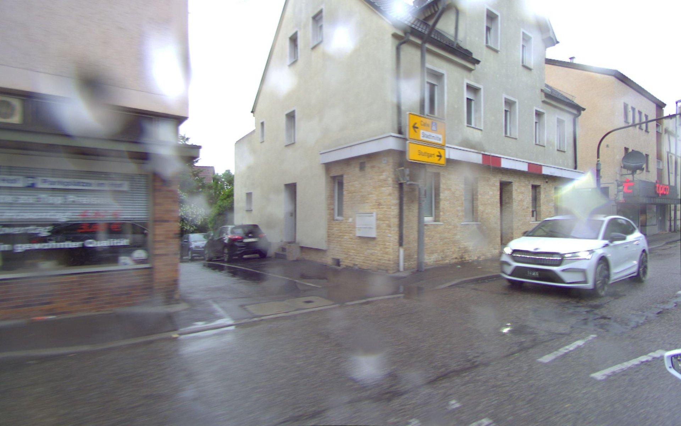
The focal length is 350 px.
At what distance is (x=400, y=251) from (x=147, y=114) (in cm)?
670

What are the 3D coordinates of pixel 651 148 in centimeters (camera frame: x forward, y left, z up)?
(2611, -2304, 478)

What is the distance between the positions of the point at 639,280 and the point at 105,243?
37.3 ft

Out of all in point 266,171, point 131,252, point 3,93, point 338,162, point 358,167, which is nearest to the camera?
point 3,93

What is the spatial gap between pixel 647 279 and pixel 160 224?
10.7 m

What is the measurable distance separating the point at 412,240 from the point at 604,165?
18.0 metres

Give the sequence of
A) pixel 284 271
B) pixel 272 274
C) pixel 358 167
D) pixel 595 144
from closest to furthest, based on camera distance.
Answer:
pixel 358 167
pixel 284 271
pixel 272 274
pixel 595 144

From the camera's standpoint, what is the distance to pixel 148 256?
238 inches

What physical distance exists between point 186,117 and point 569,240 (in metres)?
7.94

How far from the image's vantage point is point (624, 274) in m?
8.81

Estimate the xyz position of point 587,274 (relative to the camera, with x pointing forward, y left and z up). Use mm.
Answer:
(7042, -4933, -1140)

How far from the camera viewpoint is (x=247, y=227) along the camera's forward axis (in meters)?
14.4

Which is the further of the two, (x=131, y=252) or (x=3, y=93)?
(x=131, y=252)

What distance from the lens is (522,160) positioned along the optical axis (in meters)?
13.3

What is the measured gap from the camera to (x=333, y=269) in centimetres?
1163

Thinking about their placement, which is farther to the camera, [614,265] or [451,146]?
[451,146]

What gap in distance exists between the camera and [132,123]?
22.9 ft

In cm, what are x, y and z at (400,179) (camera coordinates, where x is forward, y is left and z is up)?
(961, -158, 94)

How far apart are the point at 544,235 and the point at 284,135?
33.3ft

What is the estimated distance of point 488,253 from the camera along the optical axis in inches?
488

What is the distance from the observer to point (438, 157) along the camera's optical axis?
384 inches

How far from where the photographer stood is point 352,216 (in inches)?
424

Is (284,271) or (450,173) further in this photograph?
(284,271)
